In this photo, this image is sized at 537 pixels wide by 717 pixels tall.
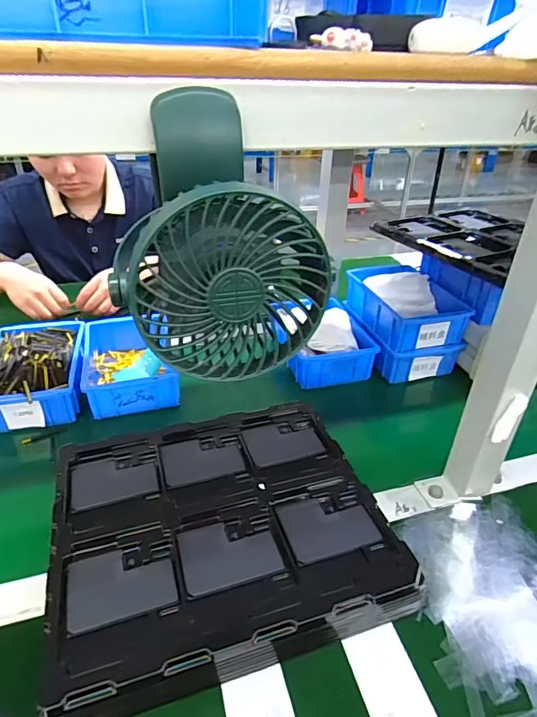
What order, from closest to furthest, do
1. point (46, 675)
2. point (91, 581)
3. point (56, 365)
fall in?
point (46, 675), point (91, 581), point (56, 365)

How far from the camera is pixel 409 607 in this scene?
16.89 inches

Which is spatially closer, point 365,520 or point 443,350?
point 365,520

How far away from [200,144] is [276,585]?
0.363 metres

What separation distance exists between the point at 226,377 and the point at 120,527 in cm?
26.8

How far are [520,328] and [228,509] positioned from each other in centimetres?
33.7

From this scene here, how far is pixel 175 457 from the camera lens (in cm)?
53.2

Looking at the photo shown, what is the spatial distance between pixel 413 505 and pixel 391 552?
11.8 cm

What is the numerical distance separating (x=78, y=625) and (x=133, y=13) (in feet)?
1.433

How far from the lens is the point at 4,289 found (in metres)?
0.820

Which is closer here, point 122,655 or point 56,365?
point 122,655

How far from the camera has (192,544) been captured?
434 millimetres

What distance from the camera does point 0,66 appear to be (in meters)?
0.244

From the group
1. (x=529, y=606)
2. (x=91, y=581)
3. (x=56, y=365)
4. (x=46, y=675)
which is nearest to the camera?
(x=46, y=675)

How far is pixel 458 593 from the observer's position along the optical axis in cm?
44.6

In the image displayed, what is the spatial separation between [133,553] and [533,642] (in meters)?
0.379

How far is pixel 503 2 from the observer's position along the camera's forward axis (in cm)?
41.2

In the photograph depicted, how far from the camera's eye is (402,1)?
40.0cm

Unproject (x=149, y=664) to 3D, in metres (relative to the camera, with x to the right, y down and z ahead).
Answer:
(-0.092, 0.234, 0.344)

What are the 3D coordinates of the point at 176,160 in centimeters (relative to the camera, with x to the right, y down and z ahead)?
(-5.9, -12.5, 28.5)

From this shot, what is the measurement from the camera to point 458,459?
54.2 cm

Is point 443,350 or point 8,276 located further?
point 8,276

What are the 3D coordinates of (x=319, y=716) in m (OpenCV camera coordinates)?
(0.041, 0.284, 0.357)
